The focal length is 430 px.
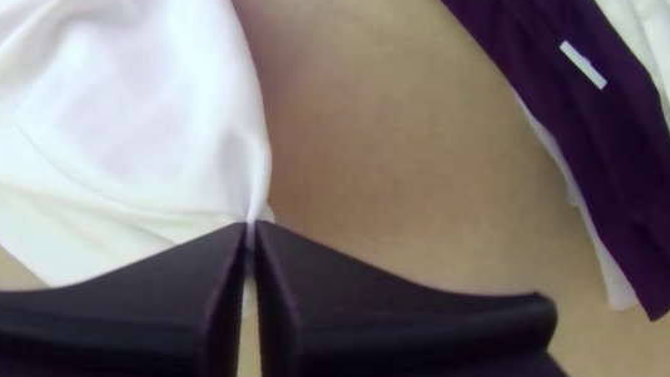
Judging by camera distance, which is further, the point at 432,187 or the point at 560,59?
the point at 432,187

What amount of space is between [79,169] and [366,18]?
17.8 centimetres

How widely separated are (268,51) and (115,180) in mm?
111

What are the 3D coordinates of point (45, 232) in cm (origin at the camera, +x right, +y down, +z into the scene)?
(-17.9, 3.5, 22.7)

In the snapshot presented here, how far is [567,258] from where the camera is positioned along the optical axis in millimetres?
218

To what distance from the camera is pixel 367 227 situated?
230mm

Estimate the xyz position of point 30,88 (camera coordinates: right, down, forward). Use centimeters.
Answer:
(-17.6, -5.4, 20.1)

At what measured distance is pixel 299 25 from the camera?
9.09 inches

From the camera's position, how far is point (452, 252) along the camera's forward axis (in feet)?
0.74

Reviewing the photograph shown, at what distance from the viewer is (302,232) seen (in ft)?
0.76

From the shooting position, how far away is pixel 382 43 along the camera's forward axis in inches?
8.92

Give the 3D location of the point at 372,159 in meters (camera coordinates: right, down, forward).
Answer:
(0.020, -0.015, 0.229)

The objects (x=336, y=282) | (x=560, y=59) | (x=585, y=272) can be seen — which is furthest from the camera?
(x=585, y=272)

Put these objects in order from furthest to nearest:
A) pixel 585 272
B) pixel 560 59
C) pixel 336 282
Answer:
pixel 585 272, pixel 560 59, pixel 336 282

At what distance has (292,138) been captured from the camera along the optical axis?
0.23 metres

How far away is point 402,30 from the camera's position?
8.88 inches

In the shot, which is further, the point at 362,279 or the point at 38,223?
the point at 38,223

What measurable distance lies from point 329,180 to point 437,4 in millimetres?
116

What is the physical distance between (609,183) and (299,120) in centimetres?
16.5

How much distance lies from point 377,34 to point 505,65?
0.07m

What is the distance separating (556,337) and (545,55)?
0.16 m

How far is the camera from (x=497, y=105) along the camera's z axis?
22.1 centimetres
